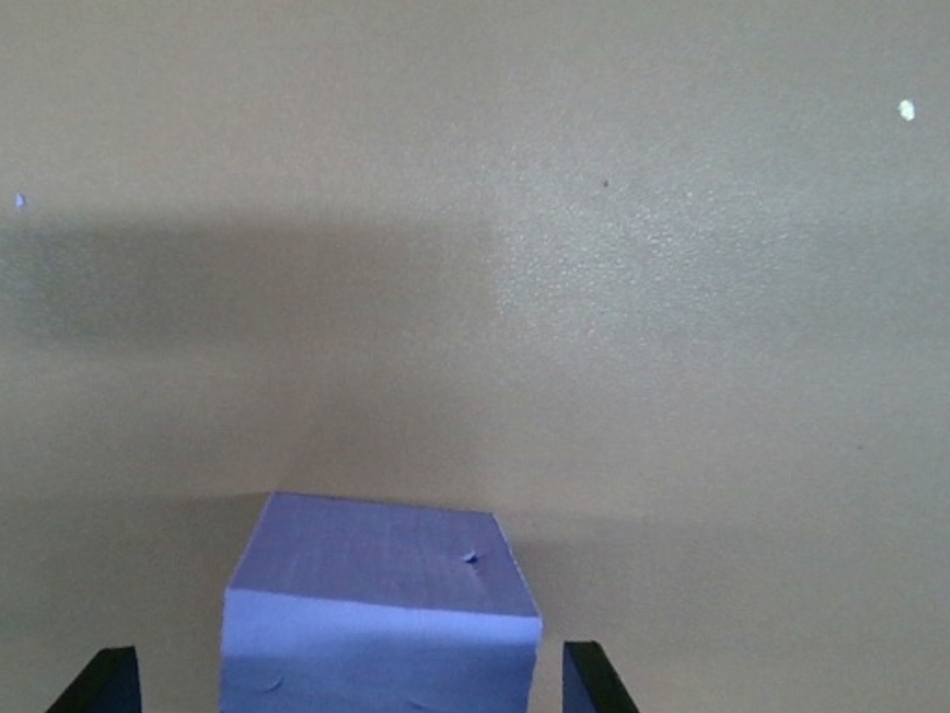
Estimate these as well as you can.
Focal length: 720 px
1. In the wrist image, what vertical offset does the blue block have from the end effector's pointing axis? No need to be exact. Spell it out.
two centimetres up
